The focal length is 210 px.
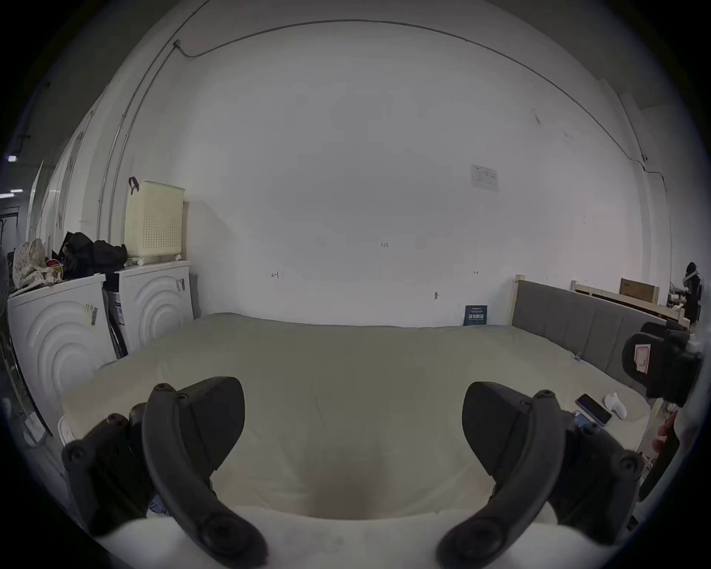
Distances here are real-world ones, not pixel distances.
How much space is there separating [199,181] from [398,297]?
158.5 cm

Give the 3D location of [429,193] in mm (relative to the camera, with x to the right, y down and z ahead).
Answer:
(443, -551, 1137)

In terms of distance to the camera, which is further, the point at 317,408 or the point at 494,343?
the point at 494,343

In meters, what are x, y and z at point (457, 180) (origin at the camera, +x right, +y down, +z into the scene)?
(0.641, -0.659, 1.123)

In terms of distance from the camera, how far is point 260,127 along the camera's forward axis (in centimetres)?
103.8

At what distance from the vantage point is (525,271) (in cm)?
121.1

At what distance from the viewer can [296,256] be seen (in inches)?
46.74

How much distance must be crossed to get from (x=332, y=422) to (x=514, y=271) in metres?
1.469

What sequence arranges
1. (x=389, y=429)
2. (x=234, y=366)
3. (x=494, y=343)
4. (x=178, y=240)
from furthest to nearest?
(x=178, y=240)
(x=494, y=343)
(x=234, y=366)
(x=389, y=429)

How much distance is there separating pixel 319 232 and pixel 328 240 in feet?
0.246

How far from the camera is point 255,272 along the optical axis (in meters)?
1.201

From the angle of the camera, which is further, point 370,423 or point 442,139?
point 442,139

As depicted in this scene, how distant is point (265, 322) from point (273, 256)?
0.393 meters

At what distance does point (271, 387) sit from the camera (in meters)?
0.553

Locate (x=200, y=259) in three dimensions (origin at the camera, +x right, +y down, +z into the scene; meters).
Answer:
(-1.070, -0.175, 1.186)

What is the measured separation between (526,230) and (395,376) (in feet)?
4.601

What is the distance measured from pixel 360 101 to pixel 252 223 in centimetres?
106.2

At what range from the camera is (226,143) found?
3.436 ft

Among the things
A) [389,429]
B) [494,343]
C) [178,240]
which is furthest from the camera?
[178,240]

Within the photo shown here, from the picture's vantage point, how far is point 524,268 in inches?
47.55

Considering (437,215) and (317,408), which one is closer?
(317,408)

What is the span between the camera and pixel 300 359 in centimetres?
74.7

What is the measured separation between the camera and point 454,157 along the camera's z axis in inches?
43.16
